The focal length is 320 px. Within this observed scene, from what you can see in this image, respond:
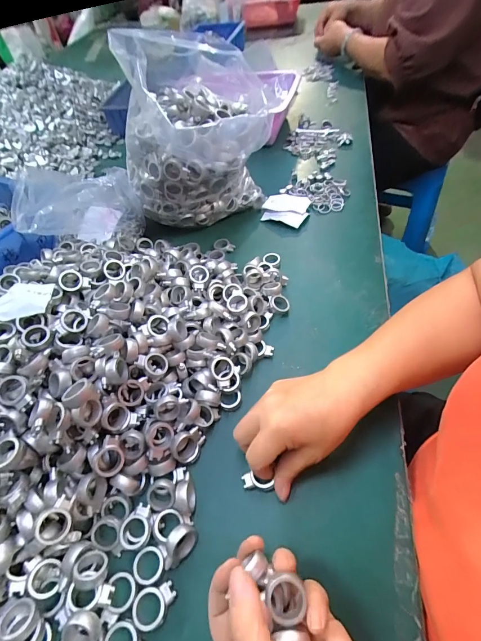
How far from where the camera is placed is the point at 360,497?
0.29 m

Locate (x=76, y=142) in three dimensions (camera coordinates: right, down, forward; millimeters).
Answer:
(-393, -426, 773)

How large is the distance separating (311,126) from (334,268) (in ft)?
1.29

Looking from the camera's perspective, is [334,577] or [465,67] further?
[465,67]

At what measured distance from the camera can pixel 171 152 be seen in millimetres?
407

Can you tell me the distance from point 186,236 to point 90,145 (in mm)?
465

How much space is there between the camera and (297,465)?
0.926ft

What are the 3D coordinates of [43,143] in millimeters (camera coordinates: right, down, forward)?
(-468, -420, 768)

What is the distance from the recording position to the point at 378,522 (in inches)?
10.92

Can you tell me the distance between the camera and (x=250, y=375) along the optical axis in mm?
373

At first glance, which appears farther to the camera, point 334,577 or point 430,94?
point 430,94

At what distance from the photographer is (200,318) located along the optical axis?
0.39 m

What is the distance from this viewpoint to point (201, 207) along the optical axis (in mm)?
502

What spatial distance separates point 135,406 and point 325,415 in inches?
7.40

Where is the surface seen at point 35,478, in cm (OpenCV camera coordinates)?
(-19.0, 14.6, 29.9)

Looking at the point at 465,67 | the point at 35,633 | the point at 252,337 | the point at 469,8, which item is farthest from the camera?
the point at 465,67

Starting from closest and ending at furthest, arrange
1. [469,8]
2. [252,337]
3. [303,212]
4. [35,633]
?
[35,633] < [252,337] < [303,212] < [469,8]

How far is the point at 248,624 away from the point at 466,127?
42.57 inches

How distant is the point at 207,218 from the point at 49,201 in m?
0.22

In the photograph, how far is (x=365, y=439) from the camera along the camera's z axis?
1.053ft

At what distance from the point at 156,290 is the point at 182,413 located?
0.15 m

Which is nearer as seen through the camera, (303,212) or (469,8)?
(303,212)

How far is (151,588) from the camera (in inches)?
10.24
